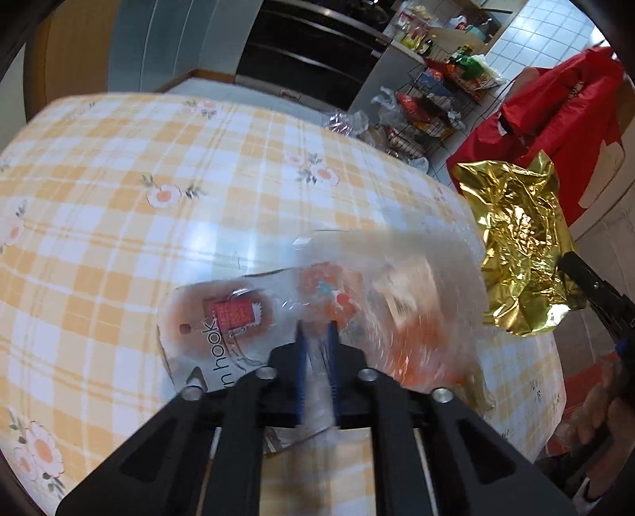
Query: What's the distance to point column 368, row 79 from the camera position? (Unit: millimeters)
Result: 1325 mm
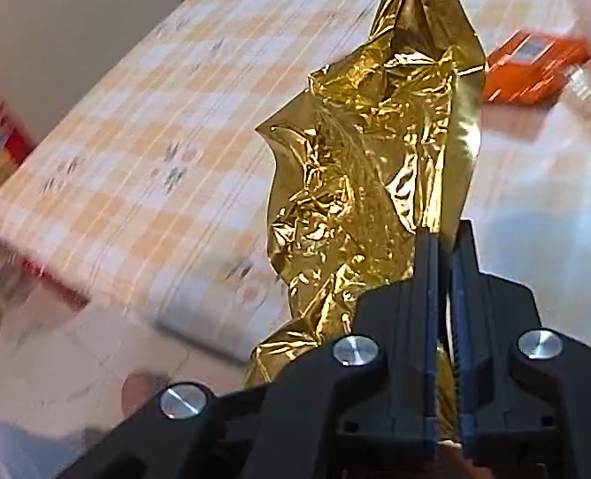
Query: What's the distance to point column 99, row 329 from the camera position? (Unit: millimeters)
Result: 1162 mm
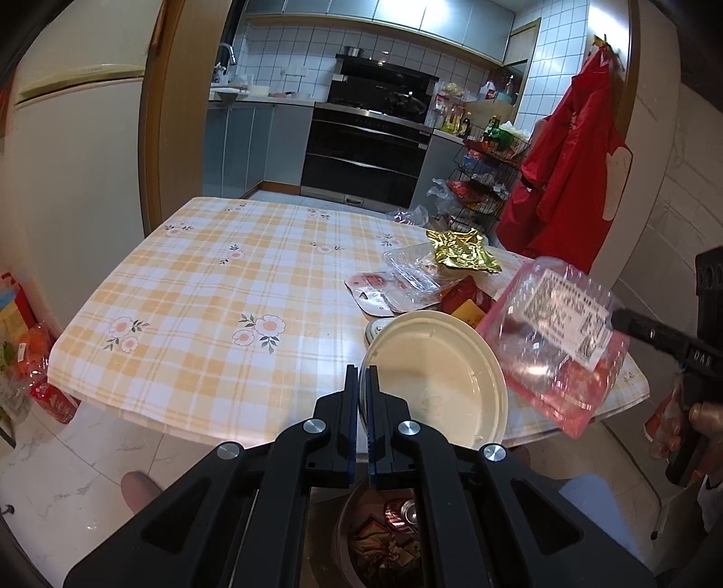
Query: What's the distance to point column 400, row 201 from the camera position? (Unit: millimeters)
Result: 2142 mm
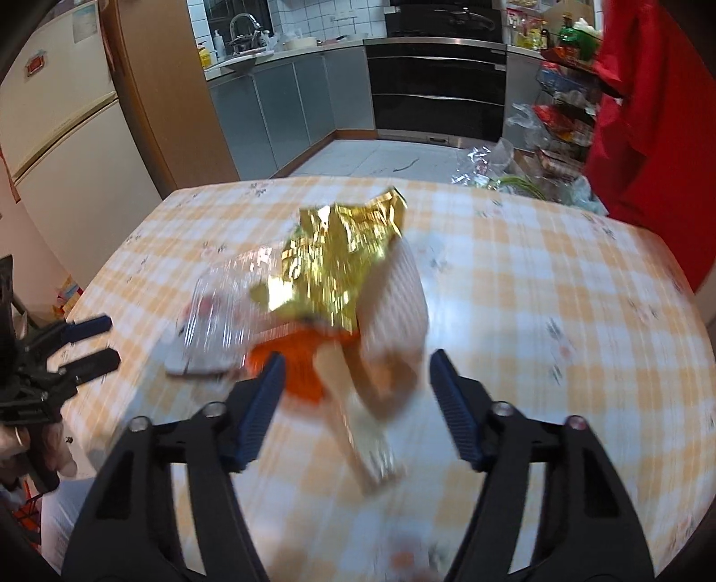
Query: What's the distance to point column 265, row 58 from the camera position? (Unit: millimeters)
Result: 994 mm
